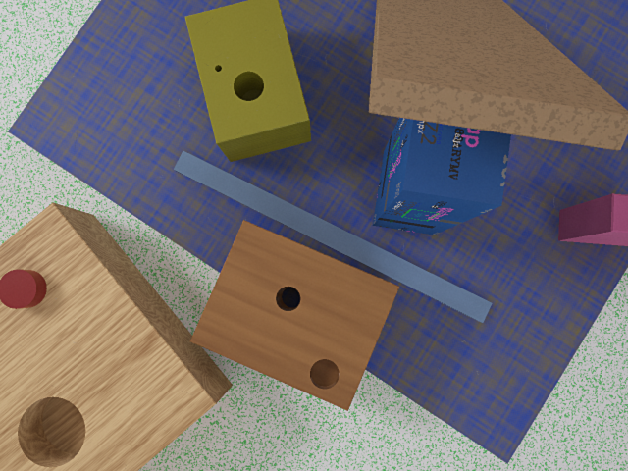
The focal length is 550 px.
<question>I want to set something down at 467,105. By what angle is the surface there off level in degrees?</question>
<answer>37 degrees.</answer>
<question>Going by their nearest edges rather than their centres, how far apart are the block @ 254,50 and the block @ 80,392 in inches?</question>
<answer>3.6 inches.</answer>
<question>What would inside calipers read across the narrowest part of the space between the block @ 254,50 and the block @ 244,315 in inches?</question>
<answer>1.8 inches.</answer>
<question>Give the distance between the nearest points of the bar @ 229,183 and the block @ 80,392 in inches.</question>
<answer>2.4 inches.</answer>
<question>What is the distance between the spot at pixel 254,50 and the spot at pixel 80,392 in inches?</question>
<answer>8.5 inches.</answer>
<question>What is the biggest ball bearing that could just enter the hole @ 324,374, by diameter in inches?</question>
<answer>0.7 inches.</answer>
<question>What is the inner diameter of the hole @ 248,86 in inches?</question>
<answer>0.7 inches.</answer>
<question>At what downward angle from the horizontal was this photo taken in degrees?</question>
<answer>85 degrees.</answer>
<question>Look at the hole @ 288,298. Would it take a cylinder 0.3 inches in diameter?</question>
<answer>Yes.</answer>
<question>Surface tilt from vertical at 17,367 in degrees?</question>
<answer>90 degrees.</answer>
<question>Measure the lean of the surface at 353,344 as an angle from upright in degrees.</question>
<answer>90 degrees.</answer>
